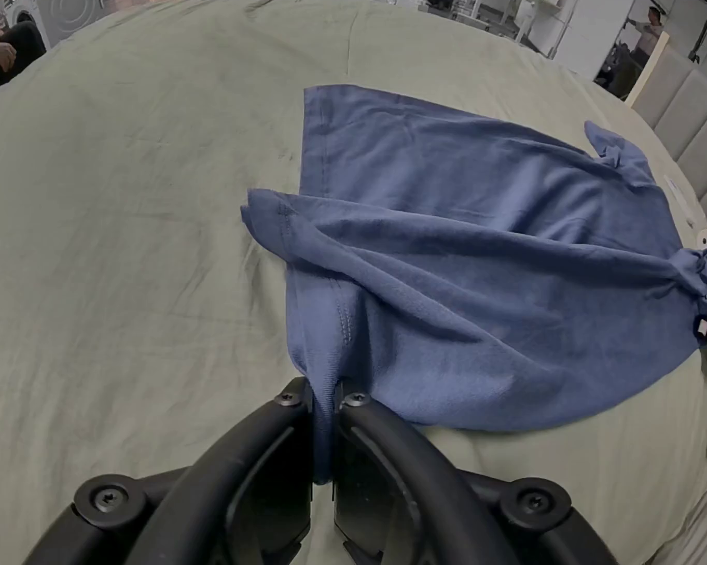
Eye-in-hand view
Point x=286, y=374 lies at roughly 14.7 centimetres from the camera.
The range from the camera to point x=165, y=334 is 14.3 centimetres.
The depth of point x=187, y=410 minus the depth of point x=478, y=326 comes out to -3.6 centimetres.
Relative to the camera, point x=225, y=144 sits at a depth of 20.8 centimetres.
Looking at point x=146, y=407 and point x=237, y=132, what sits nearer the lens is point x=146, y=407.
